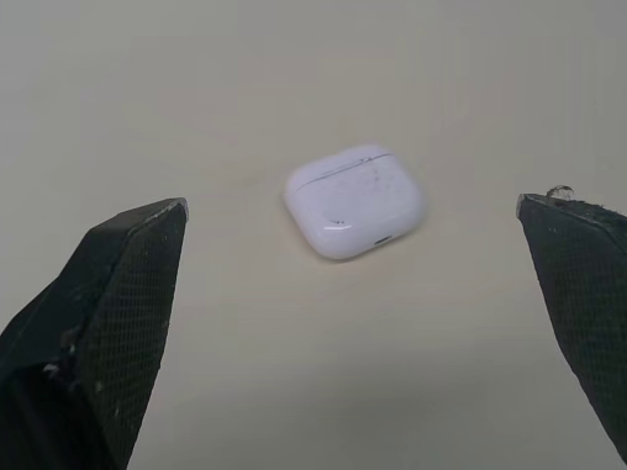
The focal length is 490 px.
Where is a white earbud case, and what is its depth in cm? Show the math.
Position in the image: (354, 199)
Edge pixels: (298, 224), (408, 176)
Apparent size = √((408 - 298)² + (224 - 176)²) = 120 px
Physical size ≈ 5.0 cm
Depth = focal length × physical size / apparent size = 490 × 5.0 / 120 = 20.4 cm
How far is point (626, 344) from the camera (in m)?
0.067
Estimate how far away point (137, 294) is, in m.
0.073
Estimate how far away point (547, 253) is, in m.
0.090
